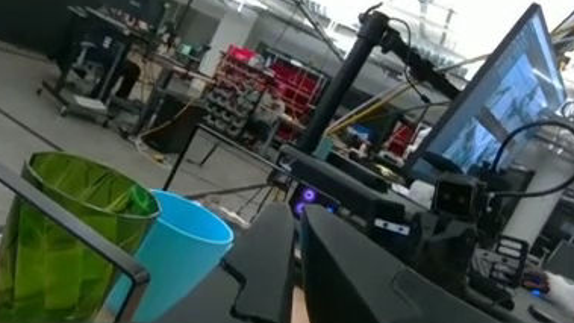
**At what distance from the camera does the surface at (252, 296) appear?
(a) 4 centimeters
(b) 6 centimeters**
(b)

**Please tell me the depth of the surface at (223, 5) as seen from the camera.
(a) 496 centimeters
(b) 882 centimeters**
(a)

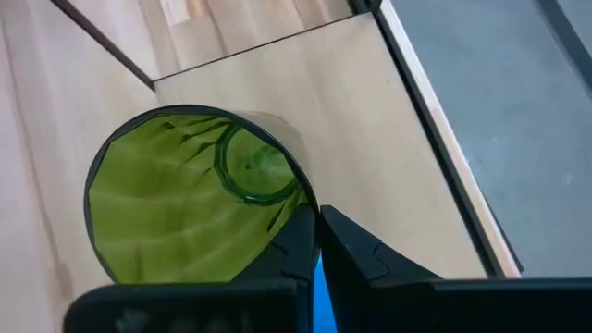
**At what distance from the camera does the surface at (566, 37) appear?
(a) 59 centimeters
(b) 29 centimeters
(c) 252 centimeters
(d) 122 centimeters**
(d)

**Please tell me the depth of the surface at (129, 187) as seen from the camera.
(a) 7 centimeters
(b) 13 centimeters**
(b)

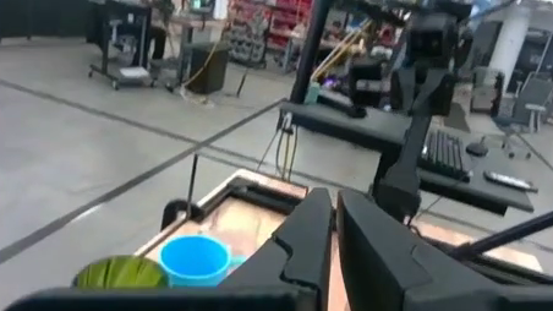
**At what distance from the camera does the surface at (275, 64) appear?
(a) 279 centimeters
(b) 524 centimeters**
(b)

**Please tell me the depth of the surface at (549, 80) as seen from the camera.
(a) 410 centimeters
(b) 3742 centimeters
(c) 857 centimeters
(d) 1791 centimeters**
(a)

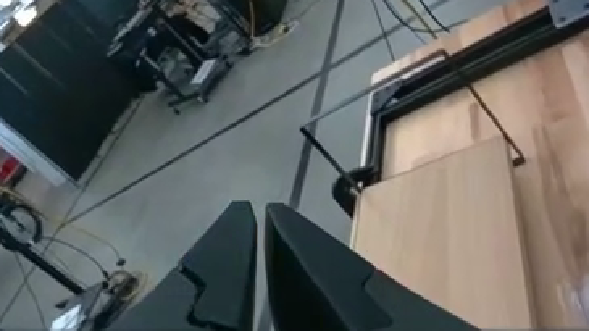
**At what distance from the camera does the surface at (583, 244) appear?
(a) 37 centimeters
(b) 56 centimeters**
(b)

**Please tell me the depth of the surface at (5, 96) as seen from the camera.
(a) 508 centimeters
(b) 874 centimeters**
(a)

